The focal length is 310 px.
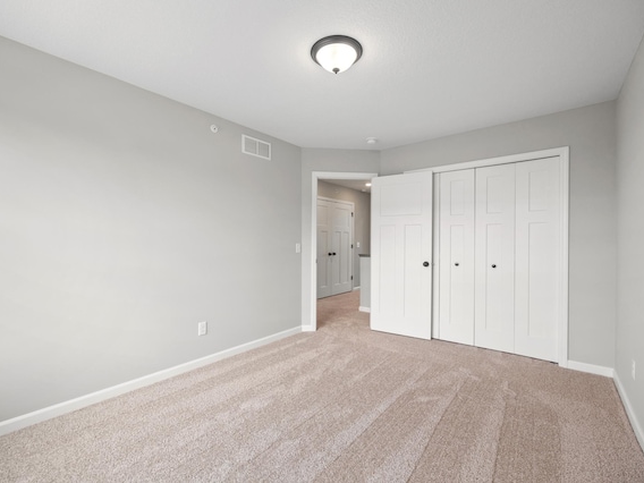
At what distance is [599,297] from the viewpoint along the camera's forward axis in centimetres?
281

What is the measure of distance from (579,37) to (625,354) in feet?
7.39

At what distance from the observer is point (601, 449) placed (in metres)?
1.77

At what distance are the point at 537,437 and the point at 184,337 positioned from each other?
280 cm

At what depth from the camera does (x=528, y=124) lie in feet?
10.4

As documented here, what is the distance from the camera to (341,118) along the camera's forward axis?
3198mm

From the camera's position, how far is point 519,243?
3.24m

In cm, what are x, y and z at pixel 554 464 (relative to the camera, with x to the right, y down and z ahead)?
(125, 119, 165)

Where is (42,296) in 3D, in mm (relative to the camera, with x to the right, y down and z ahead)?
(-1880, 370, 2090)

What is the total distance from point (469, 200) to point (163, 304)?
3.38 metres

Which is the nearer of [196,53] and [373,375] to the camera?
[196,53]

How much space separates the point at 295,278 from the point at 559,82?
3.27 metres

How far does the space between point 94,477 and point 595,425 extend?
9.70ft

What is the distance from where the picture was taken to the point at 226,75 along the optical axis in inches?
94.1

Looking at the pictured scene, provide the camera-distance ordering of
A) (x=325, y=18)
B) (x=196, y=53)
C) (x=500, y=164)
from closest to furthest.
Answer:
(x=325, y=18) < (x=196, y=53) < (x=500, y=164)

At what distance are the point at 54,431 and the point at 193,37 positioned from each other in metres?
2.64

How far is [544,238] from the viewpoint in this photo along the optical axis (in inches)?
122

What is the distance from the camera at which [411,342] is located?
3.67 metres

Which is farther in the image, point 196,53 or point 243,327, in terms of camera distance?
point 243,327

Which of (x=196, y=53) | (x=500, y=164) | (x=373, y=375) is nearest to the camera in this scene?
(x=196, y=53)

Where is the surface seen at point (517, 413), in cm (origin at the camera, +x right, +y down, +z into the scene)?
(136, 119, 215)

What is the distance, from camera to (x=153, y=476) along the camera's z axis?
1.57m
